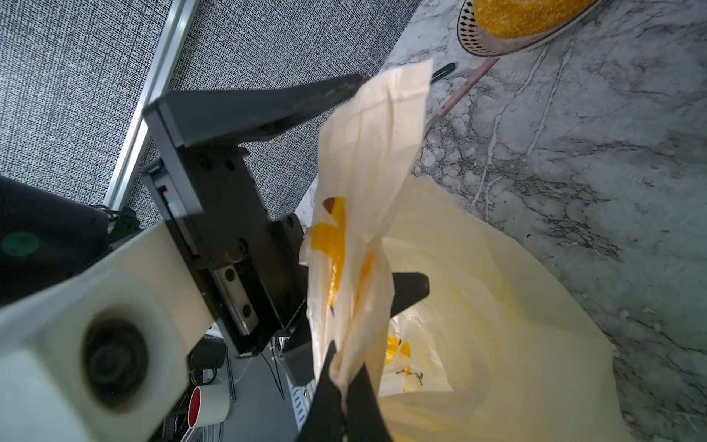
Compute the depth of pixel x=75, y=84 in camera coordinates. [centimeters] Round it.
Approximately 46 cm.
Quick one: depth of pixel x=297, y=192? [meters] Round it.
Approximately 0.77 m.
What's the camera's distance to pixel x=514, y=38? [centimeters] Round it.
Approximately 35 cm.
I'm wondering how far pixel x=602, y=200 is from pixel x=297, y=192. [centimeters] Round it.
Approximately 66 cm.
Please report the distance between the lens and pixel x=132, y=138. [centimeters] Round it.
Approximately 52 cm.
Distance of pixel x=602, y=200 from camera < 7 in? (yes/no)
No.
